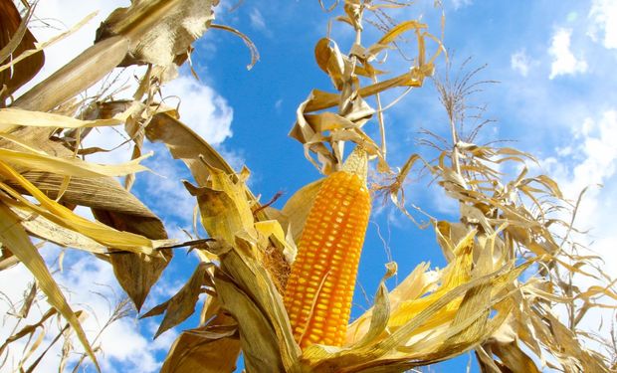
Under 100 centimeters from the camera, the corn cob seen at (327, 261)? Write 1 for yes and 0 for no. 1
Under 35 centimeters from the camera, the curled dry leaf seen at (181, 300)? Write 1 for yes and 0 for no. 0
Under 40 centimeters from the camera, the spot at pixel (170, 30)? Write 1 for yes and 0 for no. 0
Under 40 centimeters from the camera, the spot at pixel (199, 0)? Write 1 for yes and 0 for no. 0
